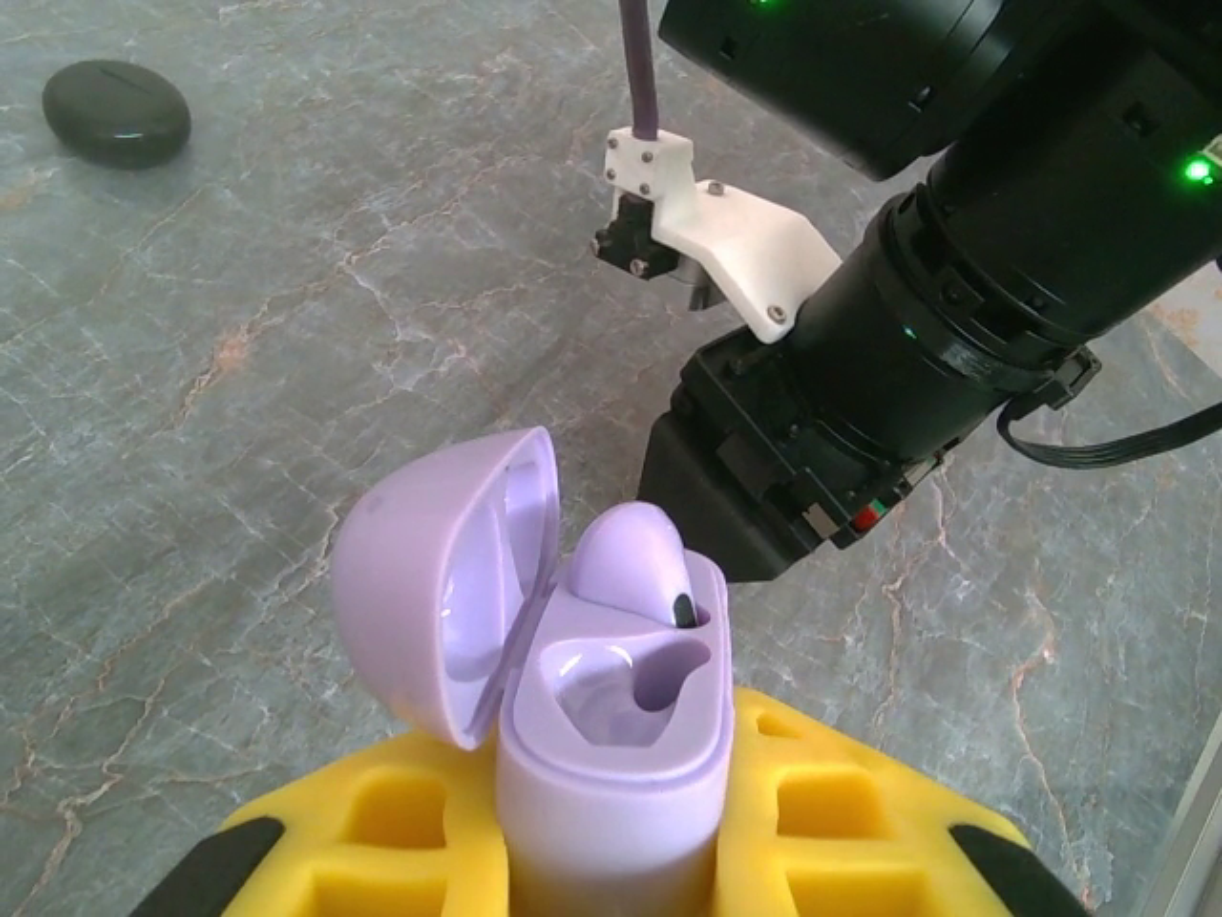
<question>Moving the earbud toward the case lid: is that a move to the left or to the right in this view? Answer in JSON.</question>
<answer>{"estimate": "left"}</answer>
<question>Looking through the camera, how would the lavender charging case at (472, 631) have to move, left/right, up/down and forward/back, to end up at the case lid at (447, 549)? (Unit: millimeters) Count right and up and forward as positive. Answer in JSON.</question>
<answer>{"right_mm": -1, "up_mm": 9, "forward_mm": -8}</answer>
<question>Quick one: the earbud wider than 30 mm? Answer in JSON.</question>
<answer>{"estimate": false}</answer>
